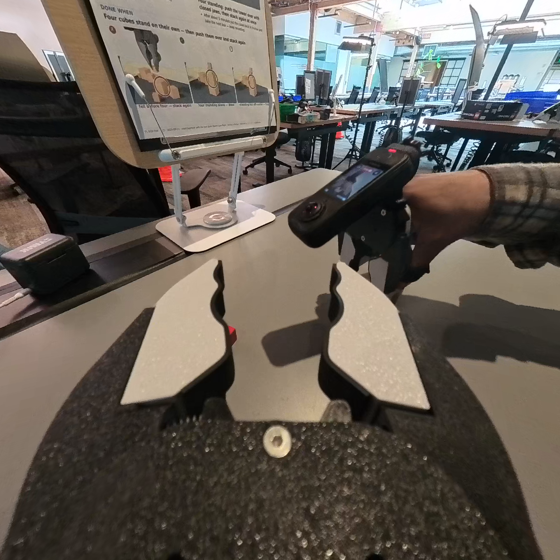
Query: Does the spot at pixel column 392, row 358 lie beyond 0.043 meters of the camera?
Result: yes
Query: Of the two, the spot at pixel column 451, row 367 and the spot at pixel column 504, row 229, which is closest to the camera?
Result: the spot at pixel column 451, row 367
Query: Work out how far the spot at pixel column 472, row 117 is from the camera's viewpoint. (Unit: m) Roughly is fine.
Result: 1.47 meters
